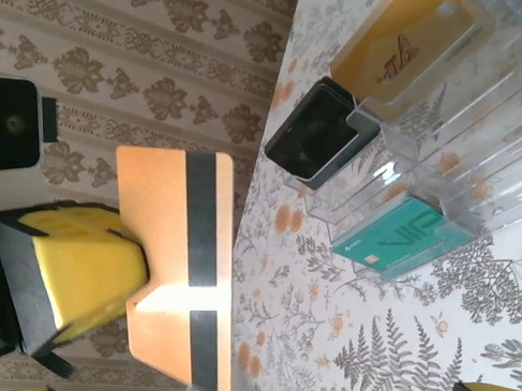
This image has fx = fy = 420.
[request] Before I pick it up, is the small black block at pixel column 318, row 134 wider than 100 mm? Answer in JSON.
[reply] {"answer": false}
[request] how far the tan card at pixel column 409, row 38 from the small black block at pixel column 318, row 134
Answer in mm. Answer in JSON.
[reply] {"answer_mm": 93}
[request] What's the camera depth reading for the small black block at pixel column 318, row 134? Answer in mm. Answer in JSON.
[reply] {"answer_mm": 318}
